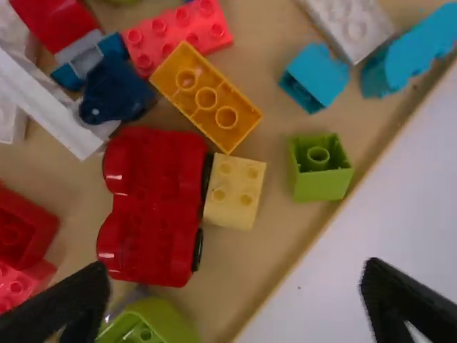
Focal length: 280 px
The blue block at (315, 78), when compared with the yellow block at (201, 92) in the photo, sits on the right.
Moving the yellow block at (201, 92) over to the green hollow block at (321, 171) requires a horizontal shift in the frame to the right.
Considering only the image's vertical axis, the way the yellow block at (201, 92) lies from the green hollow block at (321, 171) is up.
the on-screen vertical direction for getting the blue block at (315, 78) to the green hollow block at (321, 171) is down
